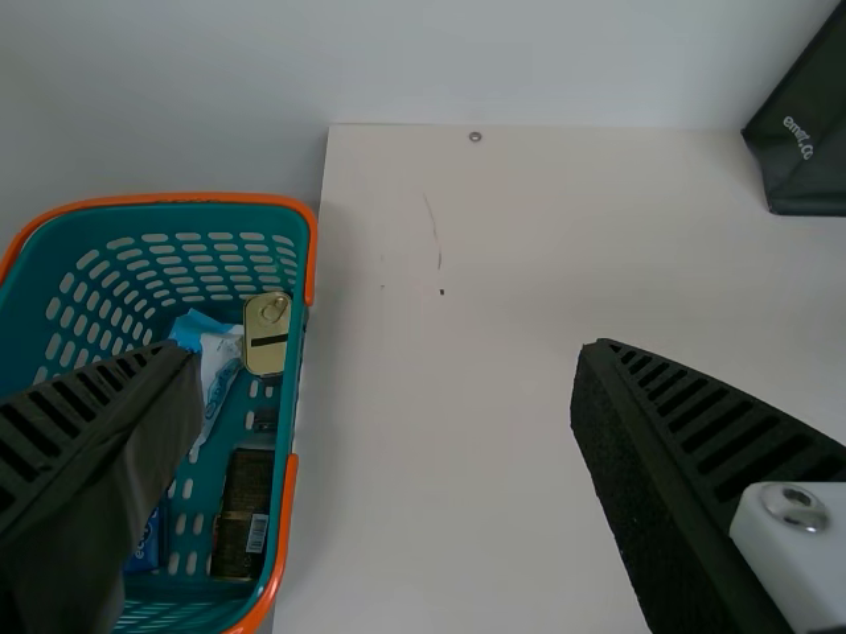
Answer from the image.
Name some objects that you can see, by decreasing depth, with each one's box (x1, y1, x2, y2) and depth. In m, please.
- gold tin can: [243, 292, 291, 376], 0.590 m
- blue and white packet: [169, 309, 243, 458], 0.565 m
- teal plastic basket: [0, 193, 316, 634], 0.512 m
- black bag: [743, 1, 846, 215], 0.506 m
- blue and white packet: [123, 506, 167, 573], 0.496 m

